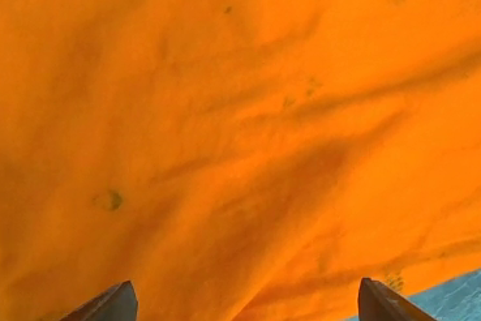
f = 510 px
How far does the arm still need to advance before the fingertips are even with the cloth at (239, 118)?
0.073m
